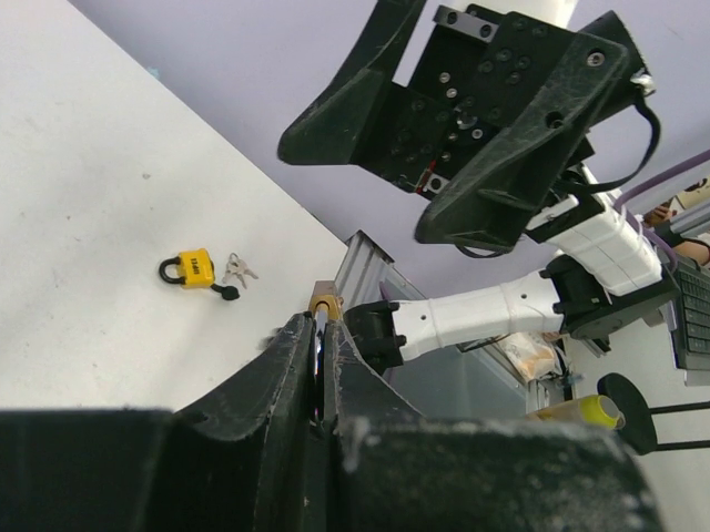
<question>which is deeper pixel (x=119, y=278) or pixel (x=528, y=124)</question>
<answer>It's pixel (x=119, y=278).</answer>
<question>Looking at this photo, what's the depth of pixel (x=64, y=294) (cm)?</question>
<answer>I'd say 49.6 centimetres.</answer>
<question>camera to pixel (x=255, y=378) distance pls
Use cm.</question>
<answer>Somewhere near 9.2 centimetres.</answer>
<question>Is pixel (x=90, y=58) further away from the camera than pixel (x=538, y=394)? (Y/N)</question>
<answer>N</answer>
<question>is the camera less than 47 centimetres away from pixel (x=622, y=147)
(Y/N)</question>
<answer>N</answer>
